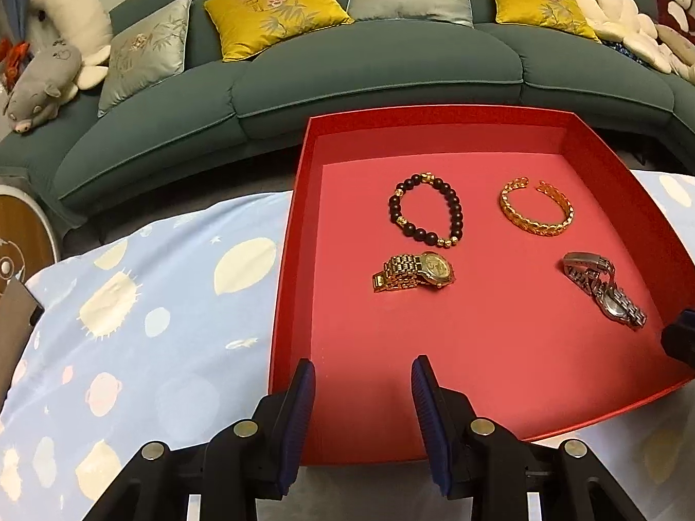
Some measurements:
For the gold watch at (414, 270) to end up at the silver watch at (604, 288), does it shift right or left?
Answer:
right
Is the gold watch at (414, 270) over 2 inches wide? Write 1 for yes and 0 for no.
Answer:
0
